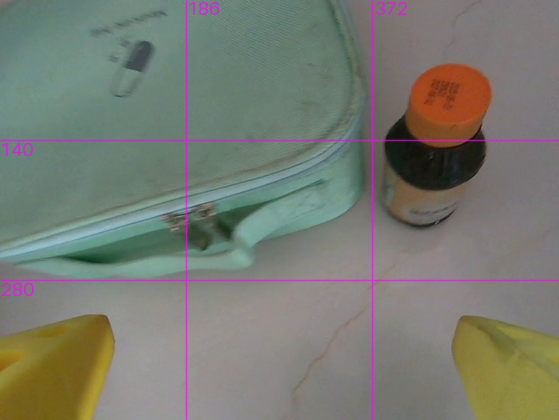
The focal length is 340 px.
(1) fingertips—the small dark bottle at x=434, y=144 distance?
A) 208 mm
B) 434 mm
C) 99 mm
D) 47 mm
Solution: C
